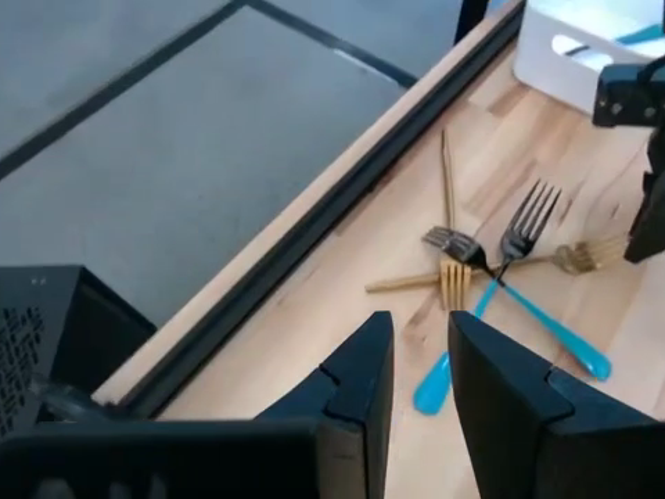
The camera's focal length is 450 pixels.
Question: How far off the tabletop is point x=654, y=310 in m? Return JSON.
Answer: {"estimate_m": 0.000}

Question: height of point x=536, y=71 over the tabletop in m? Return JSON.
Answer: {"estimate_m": 0.021}

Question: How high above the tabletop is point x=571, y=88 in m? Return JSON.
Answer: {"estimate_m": 0.020}

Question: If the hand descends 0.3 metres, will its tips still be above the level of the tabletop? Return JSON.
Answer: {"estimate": false}

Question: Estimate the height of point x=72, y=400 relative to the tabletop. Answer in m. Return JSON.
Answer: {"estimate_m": 0.037}

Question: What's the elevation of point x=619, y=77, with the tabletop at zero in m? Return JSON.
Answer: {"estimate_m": 0.135}

